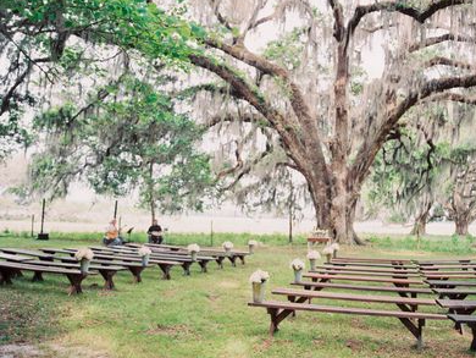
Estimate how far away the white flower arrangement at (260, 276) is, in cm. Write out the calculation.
Edge pixels: (249, 277), (269, 277)
Real size ≈ 23.4 cm
Apparent size = 269 - 249 = 20 px
Focal length ≈ 520 px
Depth = focal length · real size / apparent size = 520 · 23.4 / 20 = 608.4 cm
